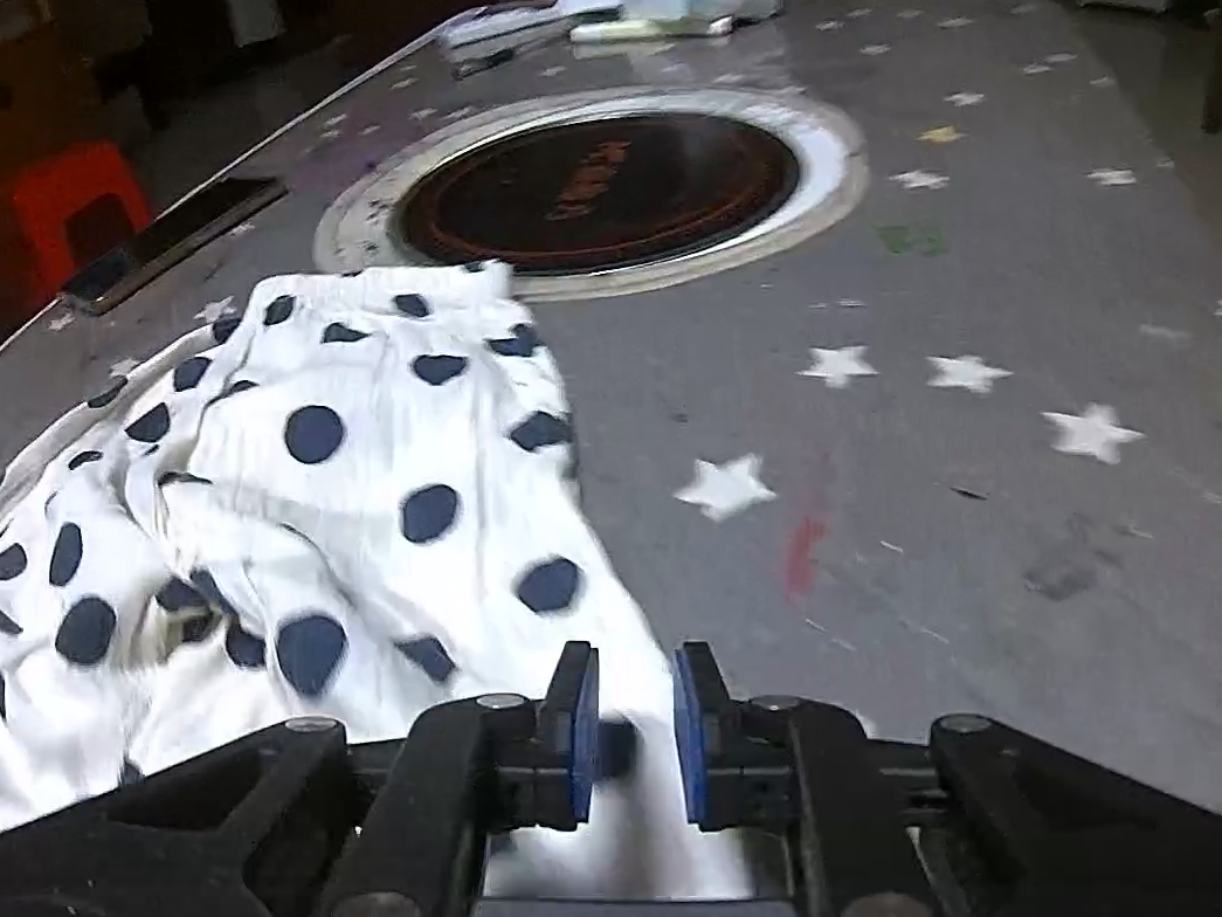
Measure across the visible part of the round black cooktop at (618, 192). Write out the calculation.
True size: about 22.6 cm
Edges: (397, 221), (798, 170)
Size in the image = sqrt((798 - 397)^2 + (221 - 170)^2) = 404 px
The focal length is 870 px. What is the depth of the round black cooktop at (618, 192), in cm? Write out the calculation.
Depth = focal length * true size / size in the image = 870 * 22.6 / 404 = 48.7 cm
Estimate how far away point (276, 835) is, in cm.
6.6
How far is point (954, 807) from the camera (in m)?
0.075
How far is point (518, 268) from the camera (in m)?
0.404
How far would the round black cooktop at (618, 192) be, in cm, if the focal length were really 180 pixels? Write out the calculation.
Depth = focal length * true size / size in the image = 180 * 22.6 / 404 = 10.1 cm
